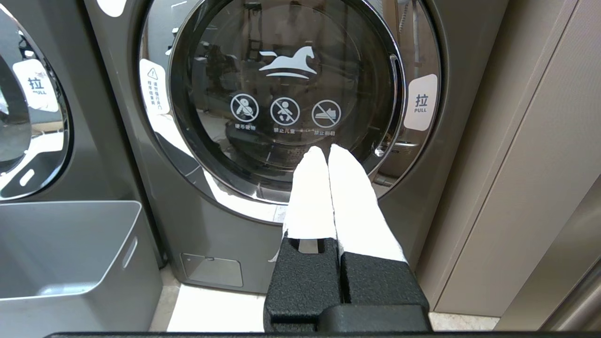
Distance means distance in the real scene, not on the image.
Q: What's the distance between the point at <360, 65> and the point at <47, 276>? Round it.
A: 99 centimetres
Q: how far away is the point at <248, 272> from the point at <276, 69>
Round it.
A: 54 centimetres
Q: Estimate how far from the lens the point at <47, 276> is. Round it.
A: 84 centimetres
